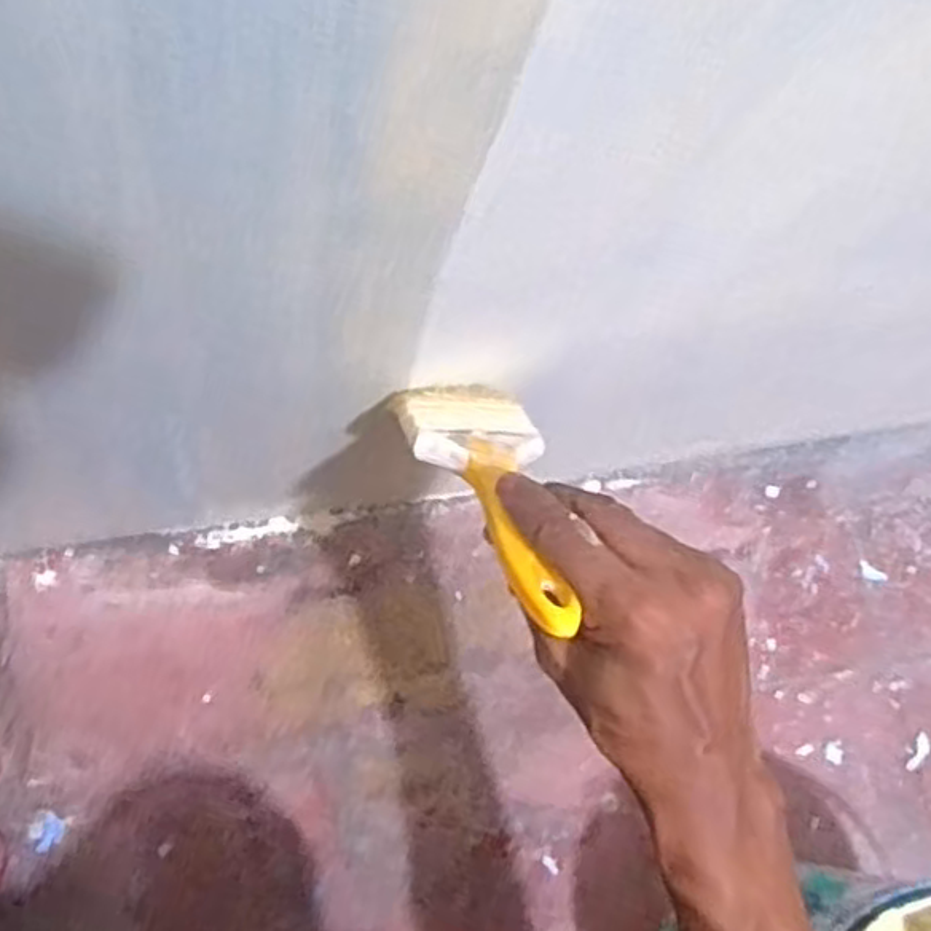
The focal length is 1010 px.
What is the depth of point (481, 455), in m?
0.42
